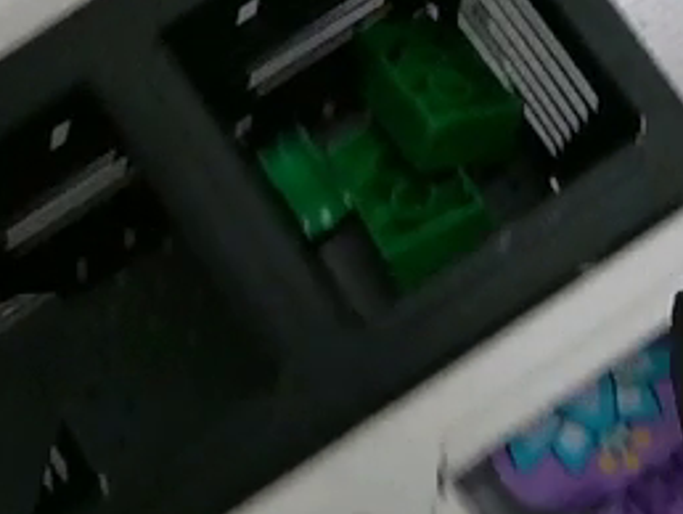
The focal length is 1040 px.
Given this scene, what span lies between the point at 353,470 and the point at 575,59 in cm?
10.1

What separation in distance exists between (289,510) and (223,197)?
0.213 feet

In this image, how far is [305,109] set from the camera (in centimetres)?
31.8

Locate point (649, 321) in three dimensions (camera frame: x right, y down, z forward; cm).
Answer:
(6.3, 1.3, 21.0)

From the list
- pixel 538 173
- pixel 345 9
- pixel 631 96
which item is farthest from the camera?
pixel 538 173

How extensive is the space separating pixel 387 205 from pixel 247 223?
0.310 ft

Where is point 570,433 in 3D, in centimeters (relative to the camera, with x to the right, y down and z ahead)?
(6.2, 4.7, 27.9)

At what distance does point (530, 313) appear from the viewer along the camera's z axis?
21.4 cm

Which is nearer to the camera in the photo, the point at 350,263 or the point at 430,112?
the point at 430,112

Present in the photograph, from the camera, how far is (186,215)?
21.8cm

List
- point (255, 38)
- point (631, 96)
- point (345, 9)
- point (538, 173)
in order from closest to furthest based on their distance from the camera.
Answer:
point (631, 96) → point (255, 38) → point (345, 9) → point (538, 173)

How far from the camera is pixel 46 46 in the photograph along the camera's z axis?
22.3cm

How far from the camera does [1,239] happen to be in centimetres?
29.4

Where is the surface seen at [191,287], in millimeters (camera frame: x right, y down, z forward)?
(-46, 9, 326)

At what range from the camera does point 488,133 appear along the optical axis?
289 mm

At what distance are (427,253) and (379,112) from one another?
0.143 ft

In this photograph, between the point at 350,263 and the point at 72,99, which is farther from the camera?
the point at 350,263

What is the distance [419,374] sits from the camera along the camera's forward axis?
21.3cm

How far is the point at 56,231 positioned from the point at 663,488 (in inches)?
7.33

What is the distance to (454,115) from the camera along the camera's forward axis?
281 mm

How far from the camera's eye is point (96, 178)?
30.3 cm

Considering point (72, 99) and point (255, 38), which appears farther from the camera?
point (255, 38)

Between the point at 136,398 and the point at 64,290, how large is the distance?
0.133ft
